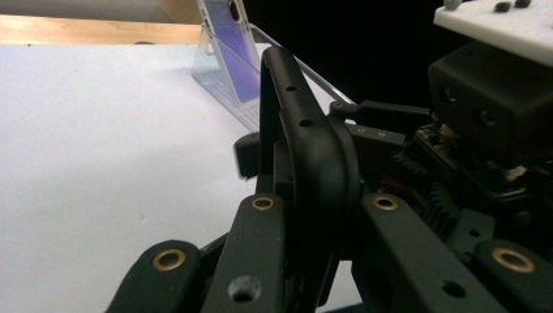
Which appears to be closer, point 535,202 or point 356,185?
point 356,185

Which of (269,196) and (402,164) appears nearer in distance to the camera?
(269,196)

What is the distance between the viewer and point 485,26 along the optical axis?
0.297 ft

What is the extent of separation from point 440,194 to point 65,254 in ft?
0.74

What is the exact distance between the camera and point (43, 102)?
0.27 m

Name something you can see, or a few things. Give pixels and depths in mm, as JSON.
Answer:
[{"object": "case", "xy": [231, 54], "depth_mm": 354}]

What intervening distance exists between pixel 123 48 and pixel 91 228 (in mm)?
267

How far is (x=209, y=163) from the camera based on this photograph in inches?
11.74

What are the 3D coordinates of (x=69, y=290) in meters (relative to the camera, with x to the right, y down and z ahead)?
(-0.129, 0.083, 0.175)

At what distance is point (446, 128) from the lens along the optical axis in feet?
0.42

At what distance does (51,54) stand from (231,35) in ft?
0.67

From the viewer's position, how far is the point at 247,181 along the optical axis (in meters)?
0.30

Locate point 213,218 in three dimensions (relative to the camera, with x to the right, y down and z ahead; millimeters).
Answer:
(-57, 55, 254)

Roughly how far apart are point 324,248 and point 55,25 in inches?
19.24

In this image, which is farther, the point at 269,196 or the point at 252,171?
the point at 252,171

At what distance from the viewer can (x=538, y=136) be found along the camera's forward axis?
91 mm

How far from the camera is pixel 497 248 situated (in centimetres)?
6.1

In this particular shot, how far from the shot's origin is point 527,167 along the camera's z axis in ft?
0.34
